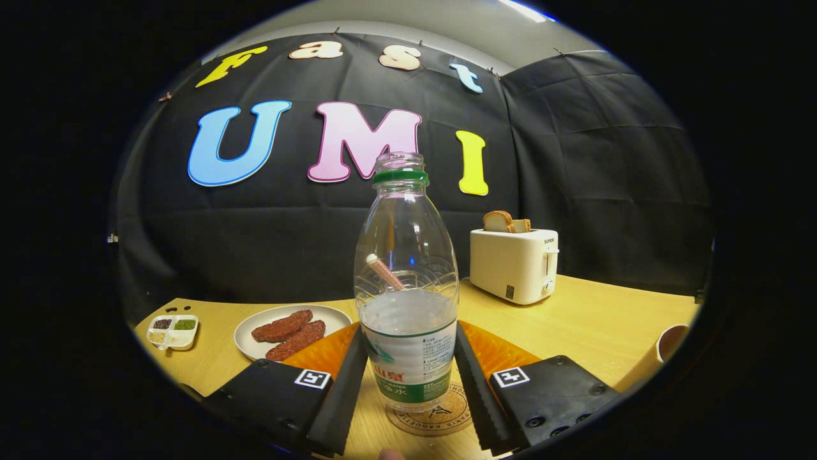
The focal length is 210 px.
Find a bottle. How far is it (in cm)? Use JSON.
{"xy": [406, 280], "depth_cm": 9.9}
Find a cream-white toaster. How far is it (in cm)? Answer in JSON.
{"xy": [514, 257], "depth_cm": 36.2}
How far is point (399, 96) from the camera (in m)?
0.569
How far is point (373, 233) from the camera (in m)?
0.103
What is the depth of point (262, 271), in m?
0.407
